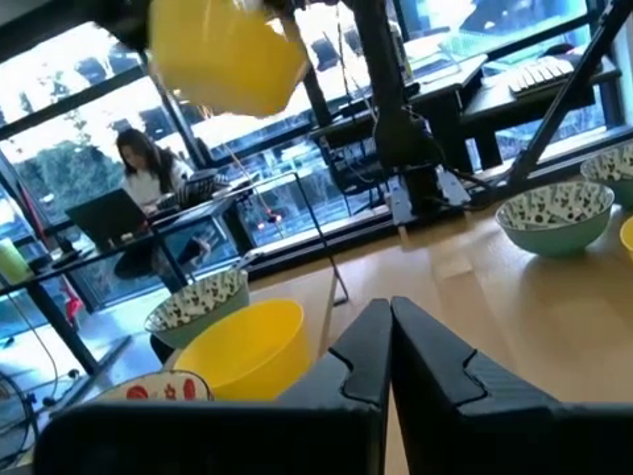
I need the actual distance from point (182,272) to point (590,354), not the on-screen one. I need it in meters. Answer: Best guess: 2.394 meters.
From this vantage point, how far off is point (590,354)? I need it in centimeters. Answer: Somewhere near 31.6 centimeters.
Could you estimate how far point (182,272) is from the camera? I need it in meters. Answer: 2.502 meters or so.
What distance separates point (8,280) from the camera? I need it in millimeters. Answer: Point (8,280) sits about 2204 millimeters away.
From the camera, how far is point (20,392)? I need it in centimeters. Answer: Estimated at 225.1 centimeters.
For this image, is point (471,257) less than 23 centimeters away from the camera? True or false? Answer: false
